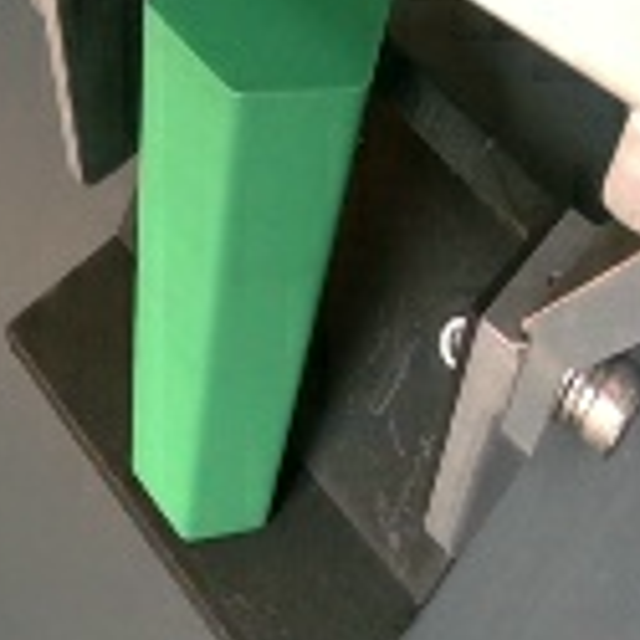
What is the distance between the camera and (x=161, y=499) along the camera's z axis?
0.19 metres

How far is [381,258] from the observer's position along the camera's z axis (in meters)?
0.20

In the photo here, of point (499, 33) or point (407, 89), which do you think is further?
point (499, 33)

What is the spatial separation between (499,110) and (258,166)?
0.294 ft

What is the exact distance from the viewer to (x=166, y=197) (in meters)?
0.14

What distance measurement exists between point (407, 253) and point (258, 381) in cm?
5.4

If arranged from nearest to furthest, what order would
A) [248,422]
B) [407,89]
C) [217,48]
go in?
[217,48]
[407,89]
[248,422]

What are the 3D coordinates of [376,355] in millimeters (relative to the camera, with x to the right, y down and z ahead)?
(13, 7, 202)

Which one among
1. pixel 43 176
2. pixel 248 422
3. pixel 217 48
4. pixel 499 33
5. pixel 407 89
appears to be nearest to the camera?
pixel 217 48

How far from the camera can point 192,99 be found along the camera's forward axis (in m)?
0.12

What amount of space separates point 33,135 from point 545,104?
0.16m

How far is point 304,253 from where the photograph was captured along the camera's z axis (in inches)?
5.63

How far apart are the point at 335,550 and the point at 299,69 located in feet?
0.35

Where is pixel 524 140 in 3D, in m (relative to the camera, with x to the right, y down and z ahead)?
(0.047, -0.030, 0.196)

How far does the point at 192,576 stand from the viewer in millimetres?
191

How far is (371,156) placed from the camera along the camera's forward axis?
204 mm

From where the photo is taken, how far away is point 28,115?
0.26 m

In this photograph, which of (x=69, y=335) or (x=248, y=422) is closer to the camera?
(x=248, y=422)

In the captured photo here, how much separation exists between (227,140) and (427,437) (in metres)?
0.09

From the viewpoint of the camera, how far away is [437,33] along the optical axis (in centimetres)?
20.4

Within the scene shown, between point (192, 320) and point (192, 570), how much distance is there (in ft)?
0.21

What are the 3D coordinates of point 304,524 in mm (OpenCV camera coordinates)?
(-4, 40, 203)

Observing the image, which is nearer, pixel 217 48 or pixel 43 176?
pixel 217 48
